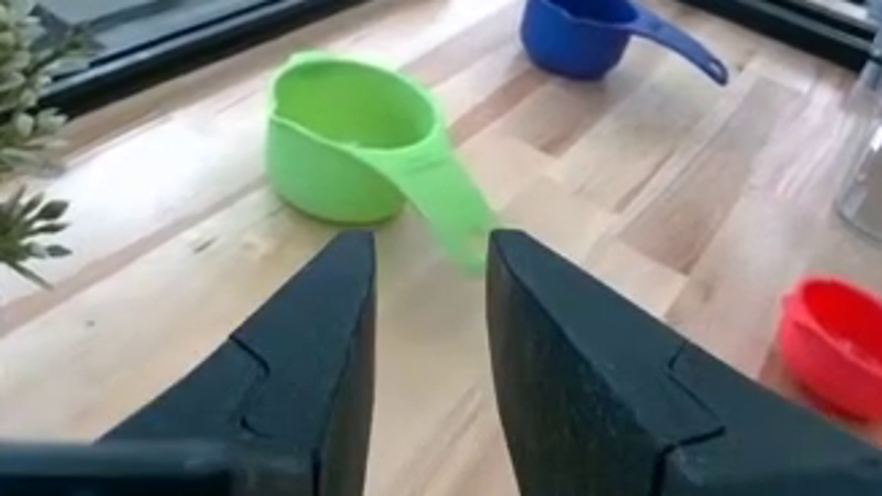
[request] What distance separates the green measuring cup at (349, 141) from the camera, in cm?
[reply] 42.7
